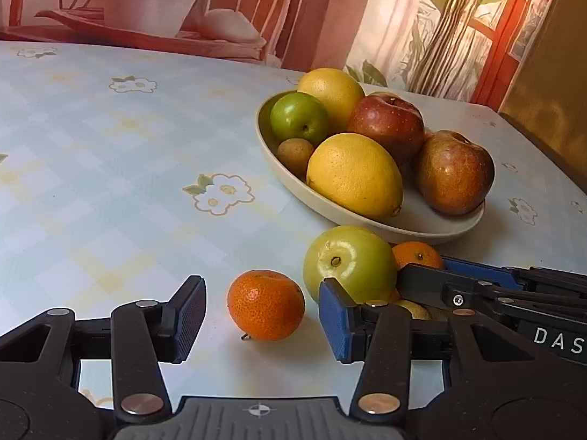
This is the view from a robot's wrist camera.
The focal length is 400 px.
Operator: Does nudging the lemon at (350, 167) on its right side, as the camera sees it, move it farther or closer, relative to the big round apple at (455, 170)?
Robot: Farther.
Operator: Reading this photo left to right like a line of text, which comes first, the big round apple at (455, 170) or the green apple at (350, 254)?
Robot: The green apple.
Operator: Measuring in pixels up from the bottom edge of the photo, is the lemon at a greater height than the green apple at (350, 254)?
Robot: Yes.
